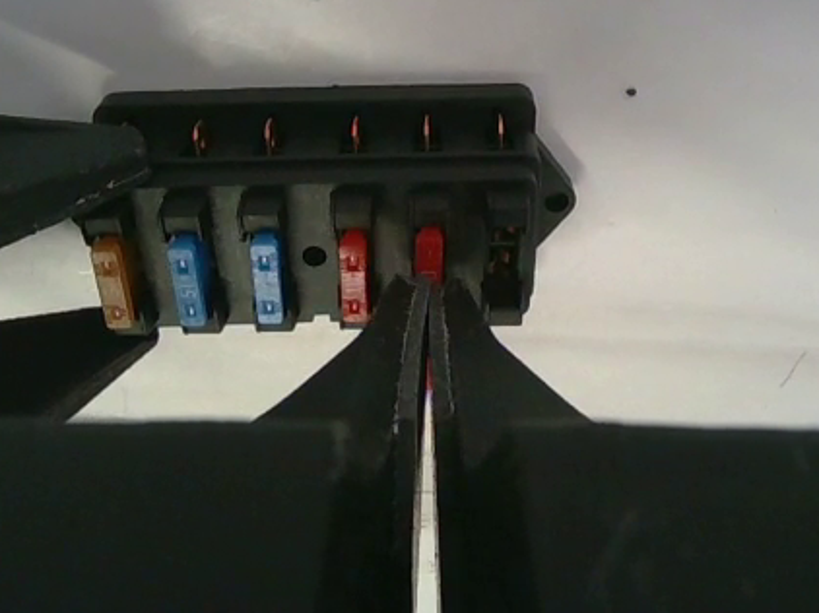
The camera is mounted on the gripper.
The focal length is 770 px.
1. Measure the gap from the fingertips to the red fuse at pixel (352, 249). (Unit: m) Digits only.
0.015
